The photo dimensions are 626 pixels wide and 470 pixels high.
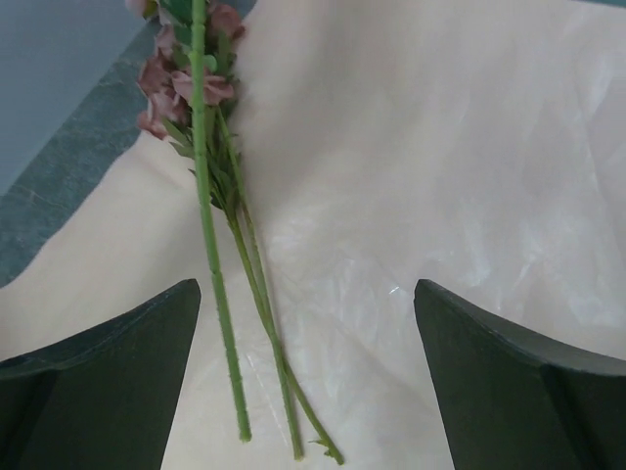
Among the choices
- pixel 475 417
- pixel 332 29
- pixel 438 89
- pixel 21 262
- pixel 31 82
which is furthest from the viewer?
pixel 31 82

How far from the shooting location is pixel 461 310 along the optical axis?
10.8cm

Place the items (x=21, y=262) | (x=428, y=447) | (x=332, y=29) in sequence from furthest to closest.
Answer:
(x=21, y=262) > (x=332, y=29) > (x=428, y=447)

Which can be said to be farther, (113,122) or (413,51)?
(113,122)

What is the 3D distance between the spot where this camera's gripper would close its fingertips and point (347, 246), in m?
0.169

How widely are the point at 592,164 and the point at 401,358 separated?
17.3 centimetres

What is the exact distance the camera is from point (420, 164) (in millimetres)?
303

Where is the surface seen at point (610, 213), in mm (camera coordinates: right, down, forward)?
(173, -13, 219)

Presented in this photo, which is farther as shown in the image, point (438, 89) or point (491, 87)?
point (438, 89)

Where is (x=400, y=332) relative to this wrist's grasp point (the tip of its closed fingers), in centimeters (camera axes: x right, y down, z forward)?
(6.8, 5.0, 13.2)

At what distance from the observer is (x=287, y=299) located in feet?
1.036

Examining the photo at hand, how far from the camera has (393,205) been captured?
0.313m

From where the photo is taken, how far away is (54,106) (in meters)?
0.501

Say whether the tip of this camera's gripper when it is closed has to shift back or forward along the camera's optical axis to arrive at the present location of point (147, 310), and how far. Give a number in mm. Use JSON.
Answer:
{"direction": "back", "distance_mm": 40}

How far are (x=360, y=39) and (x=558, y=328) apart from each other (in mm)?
287

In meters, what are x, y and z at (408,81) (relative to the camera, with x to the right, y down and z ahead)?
(0.080, -0.127, 0.313)

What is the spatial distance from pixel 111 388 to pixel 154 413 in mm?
28

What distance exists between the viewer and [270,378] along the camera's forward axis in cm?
29.9

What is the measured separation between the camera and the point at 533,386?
0.234ft

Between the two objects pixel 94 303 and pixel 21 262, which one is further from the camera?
pixel 21 262

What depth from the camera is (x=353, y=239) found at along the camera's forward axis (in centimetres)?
31.5

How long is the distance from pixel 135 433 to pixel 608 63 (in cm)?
29.4

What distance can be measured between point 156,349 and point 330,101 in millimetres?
305

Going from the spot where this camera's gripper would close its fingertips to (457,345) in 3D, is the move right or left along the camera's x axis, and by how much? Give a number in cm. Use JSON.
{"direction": "right", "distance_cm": 4.3}

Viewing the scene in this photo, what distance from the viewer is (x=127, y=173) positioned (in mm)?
418

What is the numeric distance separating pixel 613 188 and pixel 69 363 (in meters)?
0.270

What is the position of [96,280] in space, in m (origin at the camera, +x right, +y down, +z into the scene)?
(-0.217, 0.045, 0.384)
